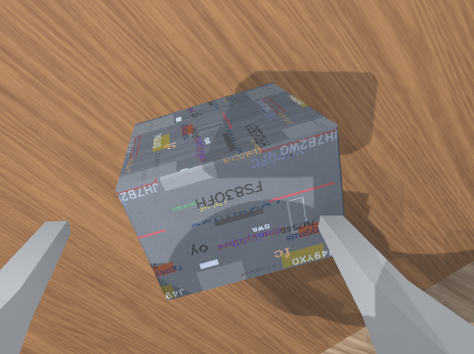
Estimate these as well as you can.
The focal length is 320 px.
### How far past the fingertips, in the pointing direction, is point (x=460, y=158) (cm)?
8 centimeters

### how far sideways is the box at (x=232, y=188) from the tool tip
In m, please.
right 0.01 meters

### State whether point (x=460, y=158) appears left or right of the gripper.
right

